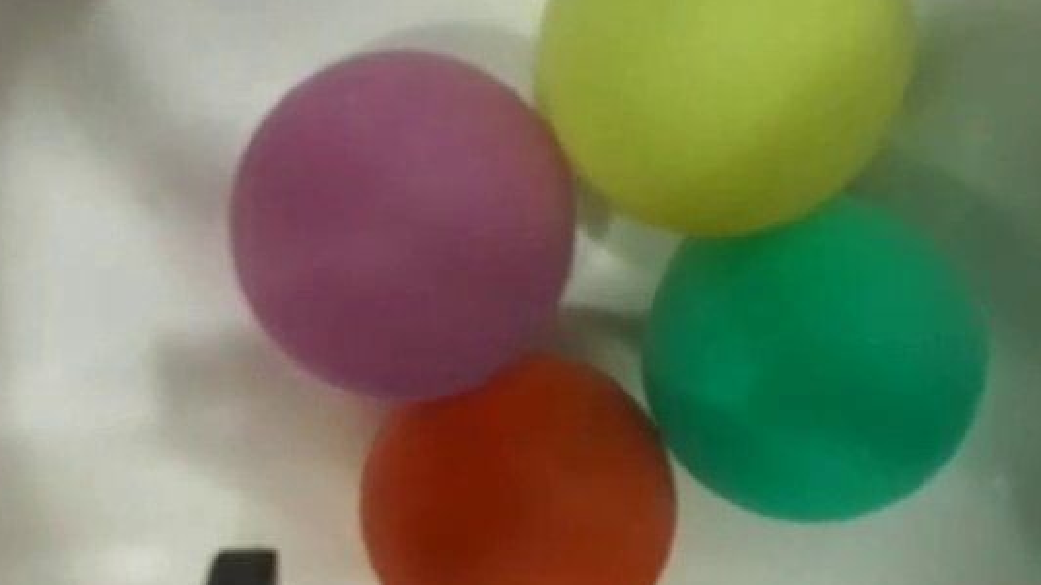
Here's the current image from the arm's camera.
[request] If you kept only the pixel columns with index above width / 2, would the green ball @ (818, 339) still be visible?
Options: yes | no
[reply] yes
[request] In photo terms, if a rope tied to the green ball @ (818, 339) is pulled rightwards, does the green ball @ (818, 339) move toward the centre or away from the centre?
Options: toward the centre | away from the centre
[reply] away from the centre
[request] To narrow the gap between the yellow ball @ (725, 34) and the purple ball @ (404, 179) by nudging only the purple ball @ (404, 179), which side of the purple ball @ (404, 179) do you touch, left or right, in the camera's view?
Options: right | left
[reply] left
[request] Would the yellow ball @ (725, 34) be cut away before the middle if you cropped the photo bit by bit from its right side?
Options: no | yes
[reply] yes
